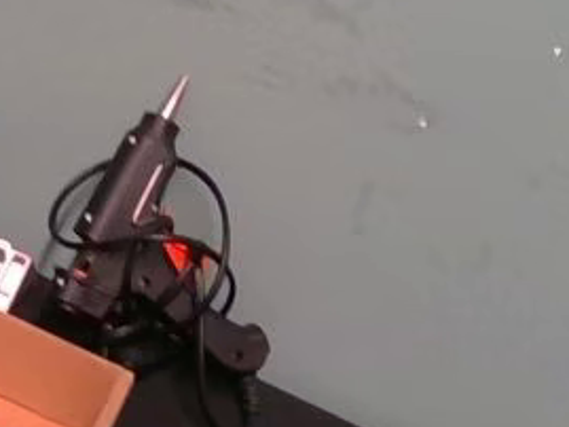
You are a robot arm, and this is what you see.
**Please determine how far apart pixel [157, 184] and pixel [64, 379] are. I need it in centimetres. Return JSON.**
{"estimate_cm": 9.9}

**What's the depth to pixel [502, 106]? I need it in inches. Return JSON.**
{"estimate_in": 15.3}

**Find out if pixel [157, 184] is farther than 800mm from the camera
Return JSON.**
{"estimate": false}

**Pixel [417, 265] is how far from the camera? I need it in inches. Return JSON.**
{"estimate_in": 16.4}

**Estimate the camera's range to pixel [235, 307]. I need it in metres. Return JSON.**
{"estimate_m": 0.439}

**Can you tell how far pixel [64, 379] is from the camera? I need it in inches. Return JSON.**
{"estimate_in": 13.2}

